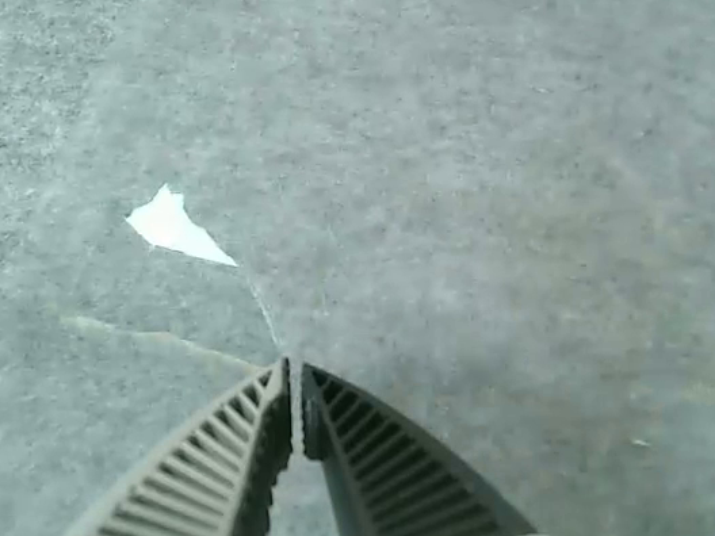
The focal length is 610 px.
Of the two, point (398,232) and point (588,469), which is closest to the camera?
Looks like point (588,469).
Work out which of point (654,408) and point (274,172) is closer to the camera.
The nearer one is point (654,408).
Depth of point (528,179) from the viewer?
About 8 in.
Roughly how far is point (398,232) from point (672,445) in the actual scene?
Looks like 4 in.
